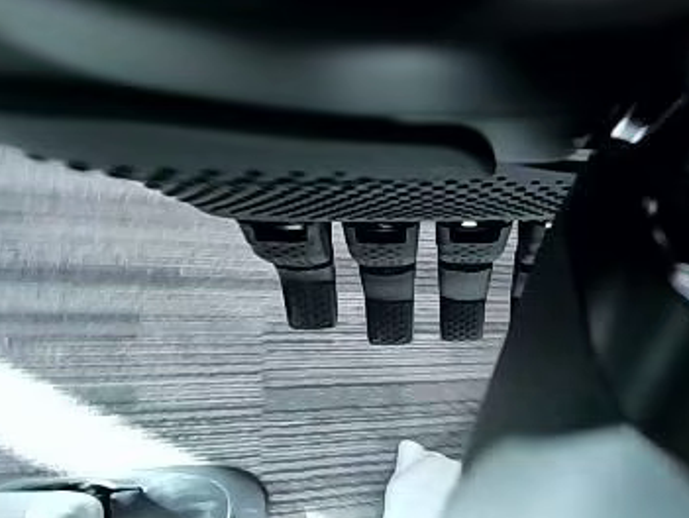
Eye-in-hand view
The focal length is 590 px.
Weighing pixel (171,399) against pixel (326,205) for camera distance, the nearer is pixel (326,205).
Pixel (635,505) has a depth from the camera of 64 millimetres.
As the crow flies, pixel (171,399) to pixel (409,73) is 534 millimetres.
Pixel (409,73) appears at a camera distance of 61 millimetres.
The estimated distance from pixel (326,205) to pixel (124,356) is 509 millimetres.
